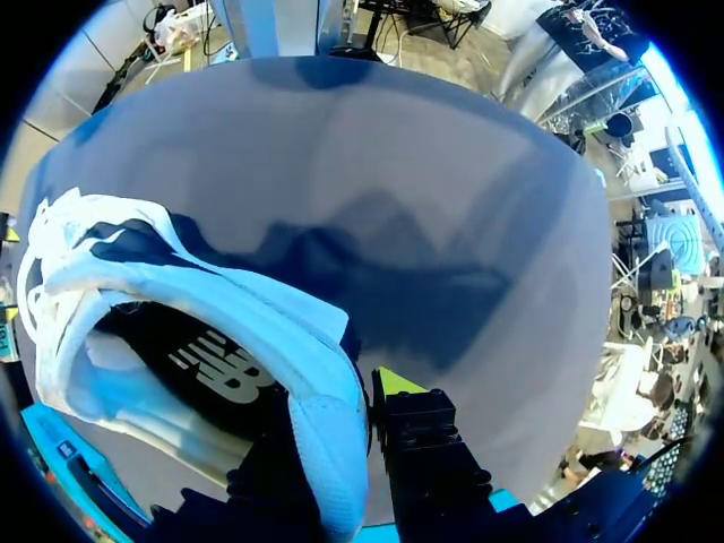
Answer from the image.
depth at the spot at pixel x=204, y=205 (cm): 18.3
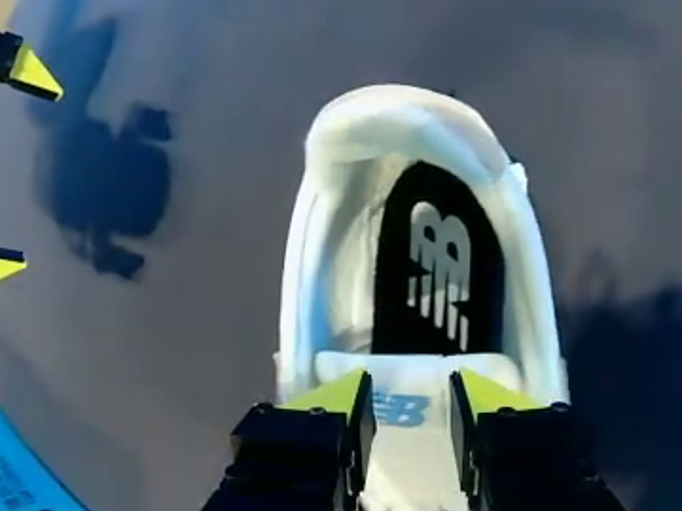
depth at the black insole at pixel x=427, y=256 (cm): 16.0
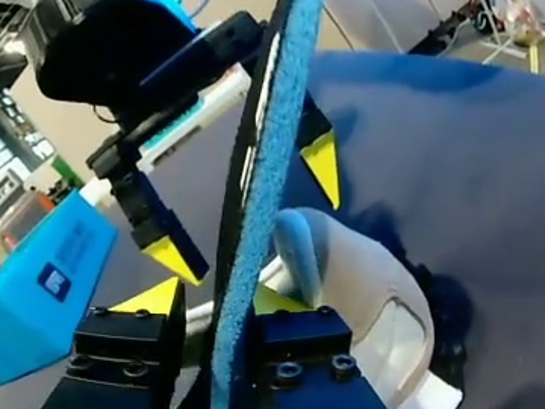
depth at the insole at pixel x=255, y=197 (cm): 6.6
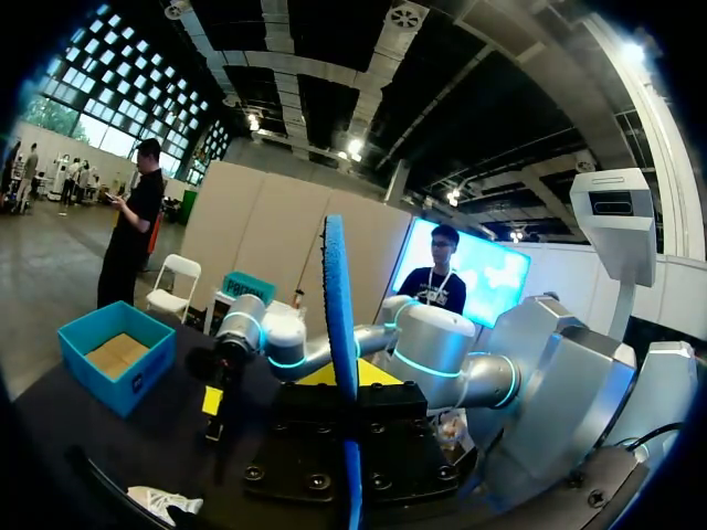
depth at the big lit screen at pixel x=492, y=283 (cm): 162.1
